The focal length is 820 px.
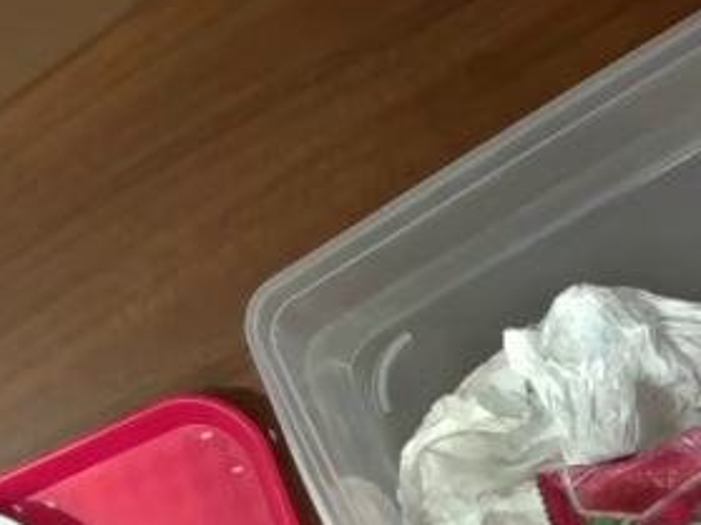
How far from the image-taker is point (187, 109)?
0.466 metres

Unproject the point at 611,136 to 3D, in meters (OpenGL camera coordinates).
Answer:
(0.101, 0.048, -0.342)

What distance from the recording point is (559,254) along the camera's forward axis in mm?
386

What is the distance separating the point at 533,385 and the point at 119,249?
0.785ft

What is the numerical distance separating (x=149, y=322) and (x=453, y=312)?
16.3 cm

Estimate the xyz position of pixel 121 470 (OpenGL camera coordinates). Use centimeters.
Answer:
(-12.0, -10.9, -41.0)

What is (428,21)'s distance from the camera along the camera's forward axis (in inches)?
17.44

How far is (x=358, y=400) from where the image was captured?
0.388m

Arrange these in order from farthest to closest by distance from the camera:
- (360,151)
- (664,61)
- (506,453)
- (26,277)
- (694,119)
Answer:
1. (26,277)
2. (360,151)
3. (694,119)
4. (506,453)
5. (664,61)

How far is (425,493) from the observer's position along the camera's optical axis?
13.88 inches

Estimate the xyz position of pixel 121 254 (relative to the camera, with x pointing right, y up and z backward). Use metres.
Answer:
(-0.129, 0.004, -0.451)

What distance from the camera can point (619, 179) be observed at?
1.260 feet

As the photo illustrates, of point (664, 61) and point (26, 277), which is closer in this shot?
point (664, 61)

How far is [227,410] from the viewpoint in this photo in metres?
0.393

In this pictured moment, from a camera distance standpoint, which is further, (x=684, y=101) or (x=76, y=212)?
(x=76, y=212)

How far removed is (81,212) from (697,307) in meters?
0.322

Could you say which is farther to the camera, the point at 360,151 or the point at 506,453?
the point at 360,151

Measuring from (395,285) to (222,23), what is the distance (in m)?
0.197

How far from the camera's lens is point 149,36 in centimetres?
48.6

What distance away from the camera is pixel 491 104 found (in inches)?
16.58

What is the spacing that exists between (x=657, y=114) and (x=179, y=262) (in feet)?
0.790

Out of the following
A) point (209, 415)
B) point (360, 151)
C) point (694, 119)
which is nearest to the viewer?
point (694, 119)

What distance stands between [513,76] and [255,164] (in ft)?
0.453
